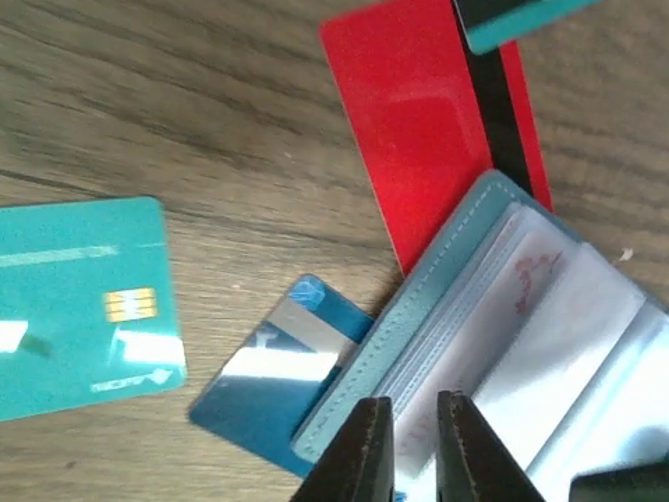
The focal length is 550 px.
**Question:** Suppose the teal credit card @ [70, 321] were carried across to the other side of the gripper. Would the gripper then be to the right of it, as the camera sees it?
**Answer:** No

**Question:** Taking the gripper as zero, is the teal credit card @ [70, 321]'s sideways error toward the camera's right or left?
**Answer:** Left

**Question:** With the origin at the blue card @ [259, 398] and x increasing to the left in the image, is the red card @ [439, 113]'s x coordinate negative or positive?
**Answer:** Negative

**Question:** Compared with the right side of the image, does the left side show more or less of the red card @ [439, 113]?
**Answer:** Less

**Question:** If the image were displayed upside down on a monitor, which of the teal credit card @ [70, 321] or the red card @ [439, 113] would a viewer see further up the screen?
**Answer:** The teal credit card

